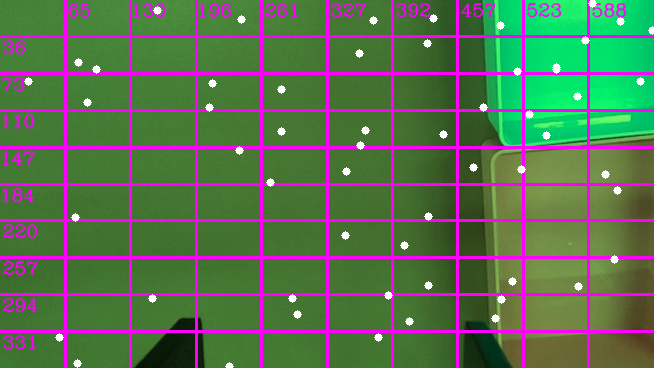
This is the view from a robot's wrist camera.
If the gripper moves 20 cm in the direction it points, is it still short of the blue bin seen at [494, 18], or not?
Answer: yes
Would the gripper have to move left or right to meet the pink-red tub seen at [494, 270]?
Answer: My answer: right.
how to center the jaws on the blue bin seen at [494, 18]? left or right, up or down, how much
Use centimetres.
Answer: Roughly 14.4 cm to the right and 17.9 cm up.
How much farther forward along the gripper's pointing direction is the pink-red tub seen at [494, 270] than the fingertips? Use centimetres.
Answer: I'd say 36.3 cm.
